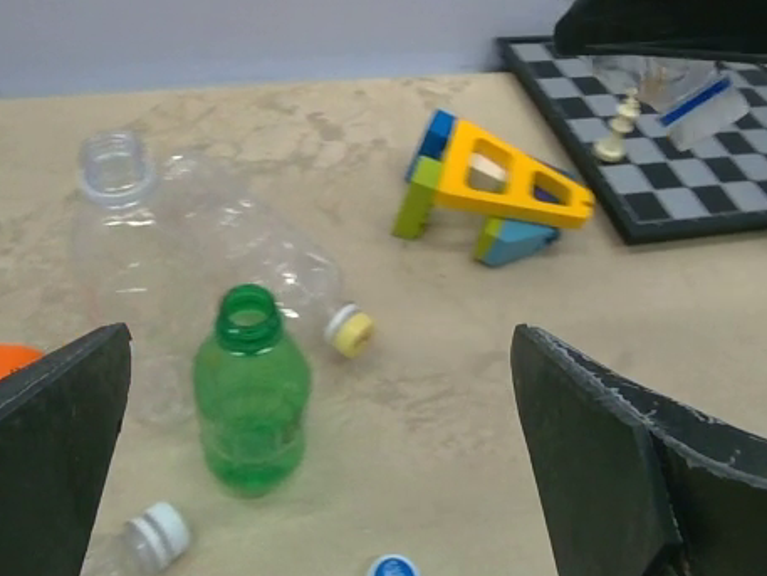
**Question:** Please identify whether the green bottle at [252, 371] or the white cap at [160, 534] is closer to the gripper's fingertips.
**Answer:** The green bottle.

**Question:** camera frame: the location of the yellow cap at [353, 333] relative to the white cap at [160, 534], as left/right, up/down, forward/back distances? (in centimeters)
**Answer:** 10.2 centimeters right, 9.5 centimeters up and 8.0 centimeters forward.

